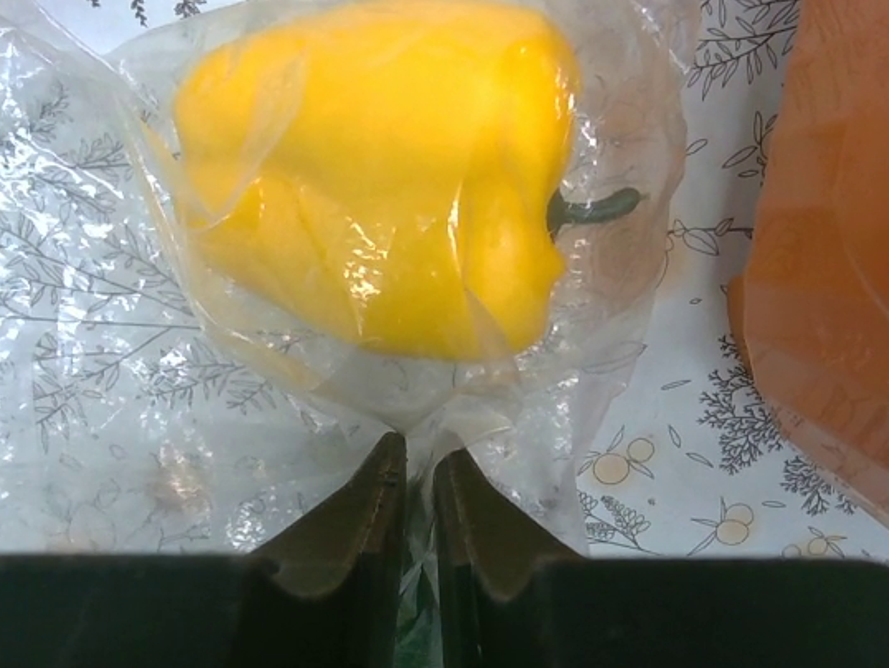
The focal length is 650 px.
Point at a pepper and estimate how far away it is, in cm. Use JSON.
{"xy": [375, 143], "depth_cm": 11.1}
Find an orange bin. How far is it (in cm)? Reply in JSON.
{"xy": [848, 281], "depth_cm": 12.1}
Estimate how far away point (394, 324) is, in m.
0.12
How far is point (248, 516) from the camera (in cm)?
20.6
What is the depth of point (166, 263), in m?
0.19
